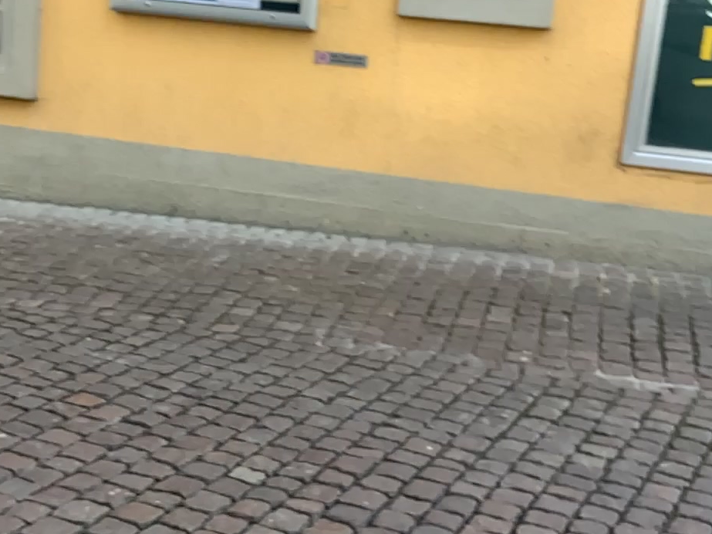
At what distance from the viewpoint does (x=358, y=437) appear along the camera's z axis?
138 inches

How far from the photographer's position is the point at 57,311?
176 inches

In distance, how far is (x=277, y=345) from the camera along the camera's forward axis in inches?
168

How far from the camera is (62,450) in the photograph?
129 inches

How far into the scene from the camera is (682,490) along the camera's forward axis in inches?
131

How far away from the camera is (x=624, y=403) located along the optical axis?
156 inches

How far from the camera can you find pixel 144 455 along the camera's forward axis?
3.28 m

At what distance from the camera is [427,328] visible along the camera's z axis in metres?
4.59
